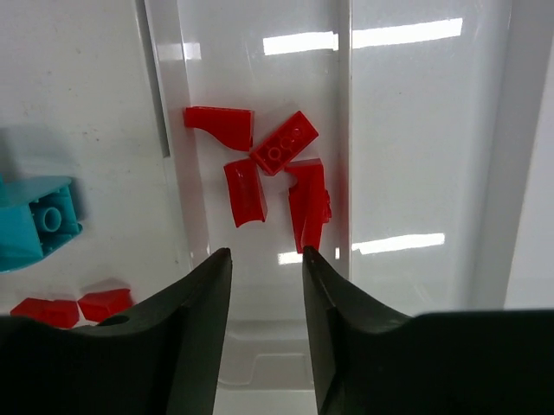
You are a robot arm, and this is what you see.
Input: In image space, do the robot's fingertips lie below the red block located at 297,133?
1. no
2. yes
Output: 2
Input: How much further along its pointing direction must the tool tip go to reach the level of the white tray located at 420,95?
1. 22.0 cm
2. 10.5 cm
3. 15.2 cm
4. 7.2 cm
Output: 4
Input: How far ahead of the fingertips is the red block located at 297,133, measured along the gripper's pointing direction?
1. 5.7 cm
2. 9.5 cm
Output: 1
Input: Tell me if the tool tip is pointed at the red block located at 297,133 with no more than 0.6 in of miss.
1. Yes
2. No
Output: 2
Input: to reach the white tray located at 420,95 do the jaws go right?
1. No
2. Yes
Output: 2
